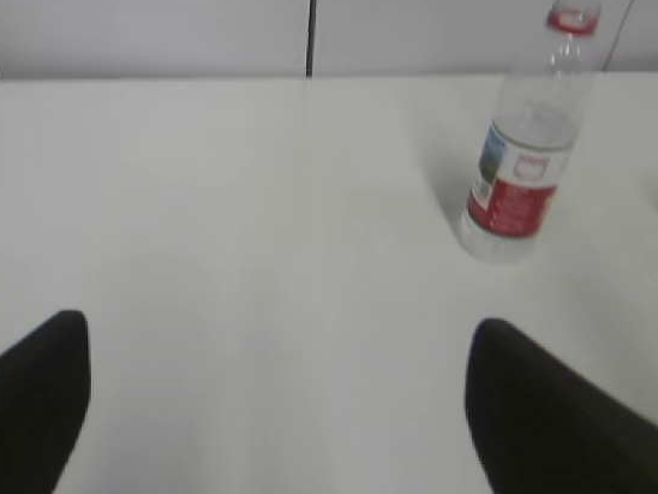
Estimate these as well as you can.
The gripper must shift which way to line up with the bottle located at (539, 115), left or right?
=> right
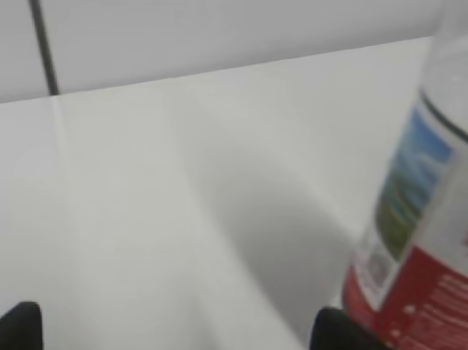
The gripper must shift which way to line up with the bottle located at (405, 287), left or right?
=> right
